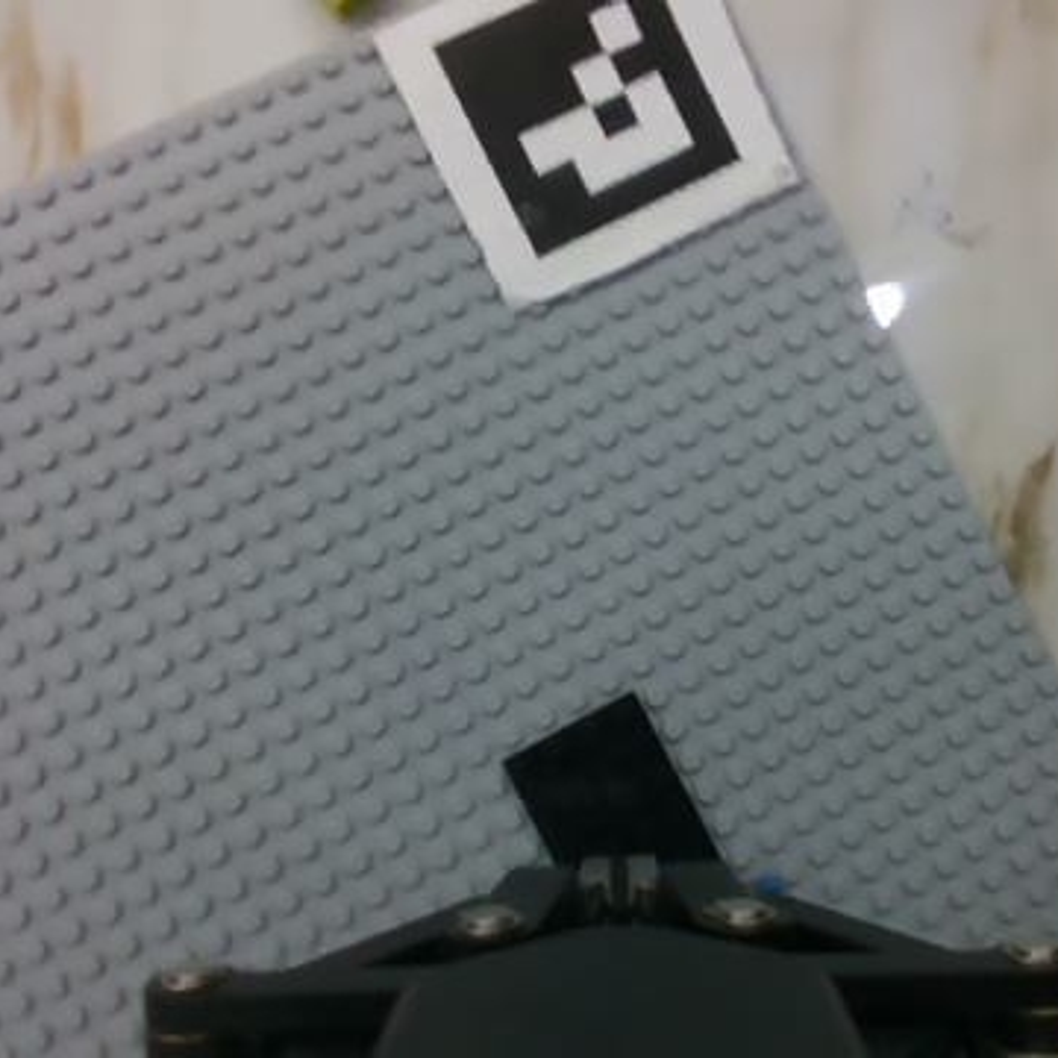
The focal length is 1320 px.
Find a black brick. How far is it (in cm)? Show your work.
Location: (606, 792)
Endpoints: (545, 843), (678, 773)
Size in the image = sqrt((678 - 545)**2 + (843 - 773)**2) = 150 px
Real size ~ 3.2 cm
Depth = focal length * real size / size in the image = 1320 * 3.2 / 150 = 28.2 cm
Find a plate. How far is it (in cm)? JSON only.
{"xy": [133, 530], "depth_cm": 27.3}
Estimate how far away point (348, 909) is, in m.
0.278
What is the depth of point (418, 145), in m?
0.282
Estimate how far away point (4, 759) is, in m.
0.270
